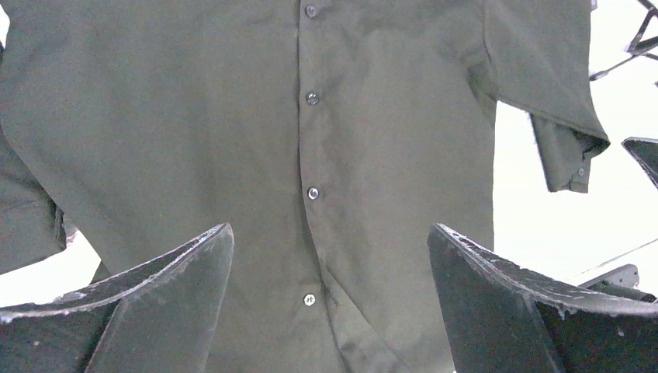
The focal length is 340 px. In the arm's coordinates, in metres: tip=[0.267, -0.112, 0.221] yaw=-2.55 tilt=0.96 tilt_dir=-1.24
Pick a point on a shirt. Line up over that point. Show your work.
Shirt: pixel (286, 118)
Where the gripper would land: (262, 211)
Gap right in the image ≈ 0.026 m
Gap up in the image ≈ 0.097 m
Image right, in the arm's axes = (cos(yaw), sin(yaw)) = (cos(-2.55), sin(-2.55)) = (-0.830, -0.558)
Image up, in the arm's axes = (-sin(yaw), cos(yaw)) = (0.558, -0.830)
Move = gap right · image right + gap up · image up = 0.026 · (-0.830, -0.558) + 0.097 · (0.558, -0.830) = (0.033, -0.095) m
Goal = tip + move = (0.267, -0.112) + (0.033, -0.095) = (0.300, -0.207) m
Distance to move = √(0.033² + (-0.095)²) = 0.101 m
Lined up already (within 0.02 m)? 0.101 ≥ 0.02, so no
